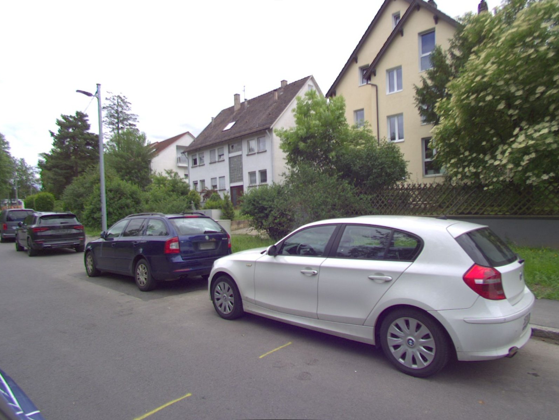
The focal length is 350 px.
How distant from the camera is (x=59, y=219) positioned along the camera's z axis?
49.6 m

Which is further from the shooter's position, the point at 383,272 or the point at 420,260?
the point at 383,272

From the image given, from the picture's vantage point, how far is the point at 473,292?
2.92 meters

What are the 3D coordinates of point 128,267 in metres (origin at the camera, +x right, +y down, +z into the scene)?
(-2.94, 1.08, 6.81)

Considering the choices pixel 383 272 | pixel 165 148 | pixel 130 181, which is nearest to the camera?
pixel 383 272

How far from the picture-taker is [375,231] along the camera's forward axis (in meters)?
11.9

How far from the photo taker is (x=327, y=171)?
13.7 meters

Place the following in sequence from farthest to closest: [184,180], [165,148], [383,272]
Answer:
[165,148], [184,180], [383,272]

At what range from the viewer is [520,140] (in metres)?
9.48

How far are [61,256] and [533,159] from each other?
1461 centimetres

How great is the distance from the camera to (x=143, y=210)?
81.0ft

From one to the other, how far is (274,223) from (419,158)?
1270 centimetres

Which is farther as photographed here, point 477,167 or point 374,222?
point 374,222

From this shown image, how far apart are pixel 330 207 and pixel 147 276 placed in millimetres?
6601

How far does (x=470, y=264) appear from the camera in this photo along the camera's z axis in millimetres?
2999

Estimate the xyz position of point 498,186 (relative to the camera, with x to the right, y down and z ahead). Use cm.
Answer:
(576, -60, 915)

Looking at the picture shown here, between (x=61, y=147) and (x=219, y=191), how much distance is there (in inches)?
1415

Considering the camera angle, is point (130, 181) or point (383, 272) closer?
point (383, 272)

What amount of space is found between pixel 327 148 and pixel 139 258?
780 cm

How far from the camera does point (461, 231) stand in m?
10.1

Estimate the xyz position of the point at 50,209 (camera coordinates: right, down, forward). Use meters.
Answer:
(-29.95, -0.01, 45.67)

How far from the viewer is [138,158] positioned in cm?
4262

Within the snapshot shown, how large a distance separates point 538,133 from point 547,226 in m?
2.34
